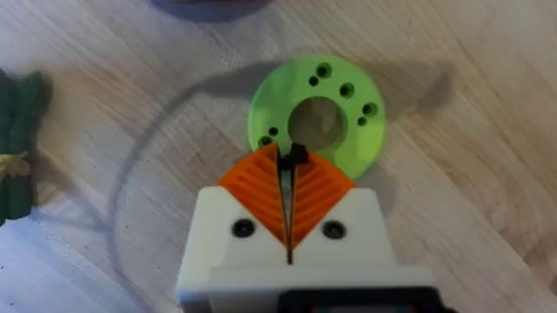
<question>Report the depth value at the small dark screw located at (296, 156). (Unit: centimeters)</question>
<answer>18.8 cm.</answer>
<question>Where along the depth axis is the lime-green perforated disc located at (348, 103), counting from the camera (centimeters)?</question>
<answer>20.3 cm.</answer>
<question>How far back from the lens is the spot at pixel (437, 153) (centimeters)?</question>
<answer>23.0 cm.</answer>
